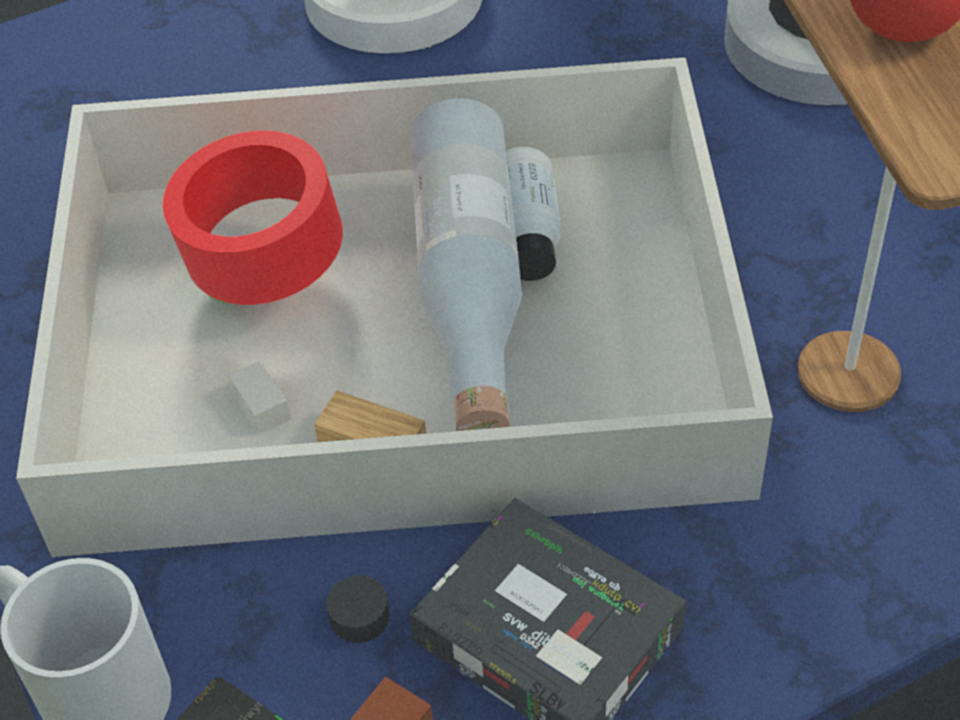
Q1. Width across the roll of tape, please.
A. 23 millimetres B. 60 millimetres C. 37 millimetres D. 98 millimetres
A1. D

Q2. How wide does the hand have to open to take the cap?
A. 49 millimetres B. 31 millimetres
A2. B

